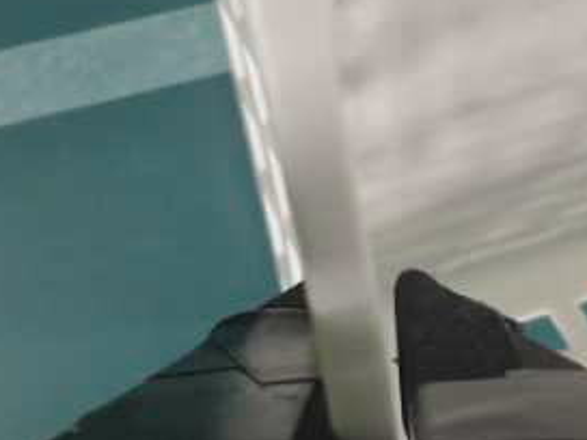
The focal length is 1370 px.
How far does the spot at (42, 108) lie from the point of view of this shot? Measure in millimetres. 214 millimetres
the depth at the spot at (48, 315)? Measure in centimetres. 23.4 centimetres
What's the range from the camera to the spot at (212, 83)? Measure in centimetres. 21.9 centimetres
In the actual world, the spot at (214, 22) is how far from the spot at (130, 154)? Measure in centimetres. 2.6 centimetres
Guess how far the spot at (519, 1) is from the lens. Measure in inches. 8.6 inches
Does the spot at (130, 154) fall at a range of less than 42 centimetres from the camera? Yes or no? Yes
